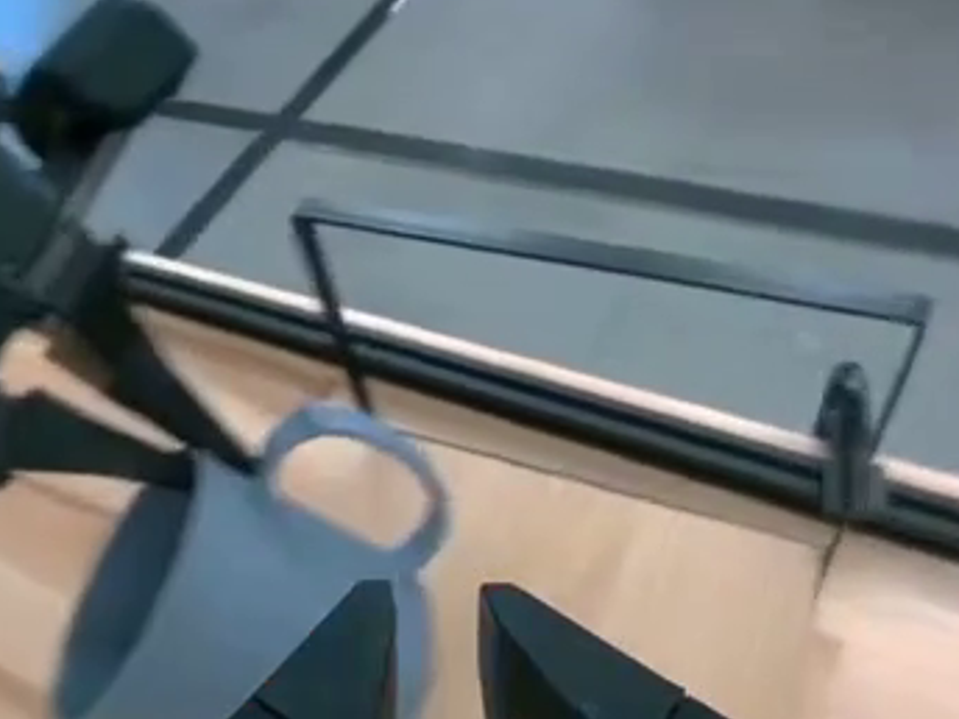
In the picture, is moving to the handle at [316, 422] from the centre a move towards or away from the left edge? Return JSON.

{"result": "towards"}

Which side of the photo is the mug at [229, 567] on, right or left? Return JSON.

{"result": "left"}

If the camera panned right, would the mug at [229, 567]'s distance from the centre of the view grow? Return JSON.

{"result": "yes"}

